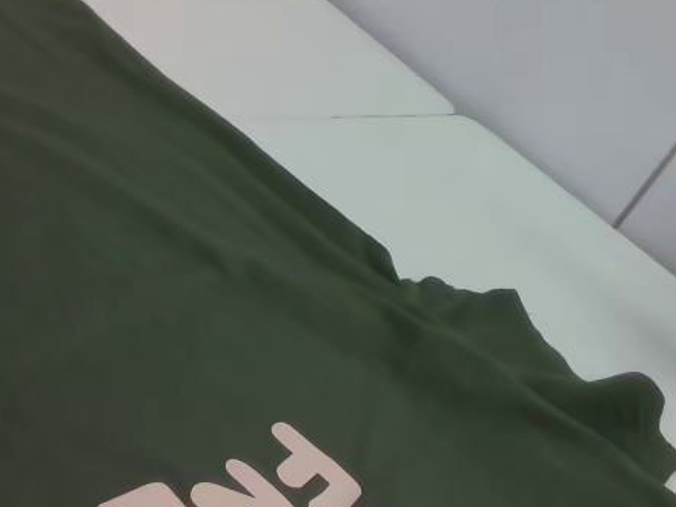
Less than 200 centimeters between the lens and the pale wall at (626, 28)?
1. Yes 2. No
1
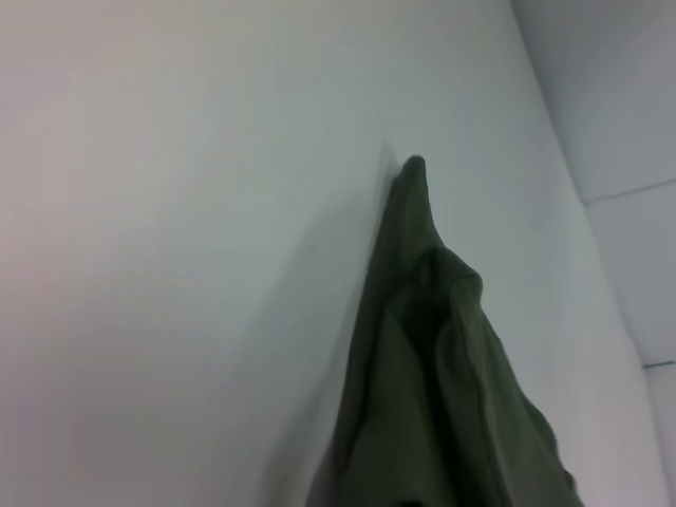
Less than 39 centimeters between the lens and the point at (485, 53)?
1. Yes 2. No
2
